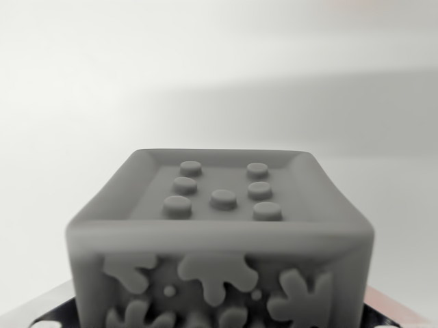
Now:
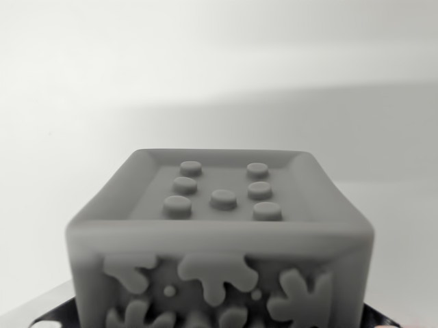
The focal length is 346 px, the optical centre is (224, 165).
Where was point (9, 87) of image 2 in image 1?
[34, 115]
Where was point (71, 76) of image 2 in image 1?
[85, 106]
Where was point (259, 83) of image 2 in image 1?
[236, 112]
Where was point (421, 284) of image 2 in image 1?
[375, 277]
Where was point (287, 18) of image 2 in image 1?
[258, 62]
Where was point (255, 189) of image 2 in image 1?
moved
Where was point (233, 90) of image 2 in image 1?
[216, 118]
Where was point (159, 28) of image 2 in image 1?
[156, 69]
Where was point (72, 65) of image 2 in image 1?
[85, 98]
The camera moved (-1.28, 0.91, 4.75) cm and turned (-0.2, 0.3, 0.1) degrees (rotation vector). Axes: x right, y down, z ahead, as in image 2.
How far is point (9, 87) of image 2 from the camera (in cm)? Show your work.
Match in image 1: (34, 115)
Lens distortion: small
With the camera's turn undone = (34, 115) rotated by (0.2, -0.3, -0.1) degrees = (31, 114)
Parallax in y = 114 - 87 = 27 px
Pixels from centre = 114 - 165 = -51 px
Depth = (focal length × move down - pixels from centre × move ahead) / parallax = (346 × 0.91 - (-51) × 4.75) / 27 = (314.86 - (-242.25)) / 27 = 557.11 / 27 = 20.6 cm
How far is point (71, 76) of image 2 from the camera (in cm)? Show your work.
Match in image 1: (85, 106)
Lens distortion: small
With the camera's turn undone = (85, 106) rotated by (0.2, -0.3, -0.1) degrees = (83, 105)
Parallax in y = 105 - 76 = 29 px
Pixels from centre = 105 - 165 = -60 px
Depth = (focal length × move down - pixels from centre × move ahead) / parallax = (346 × 0.91 - (-60) × 4.75) / 29 = (314.86 - (-285)) / 29 = 599.86 / 29 = 20.7 cm
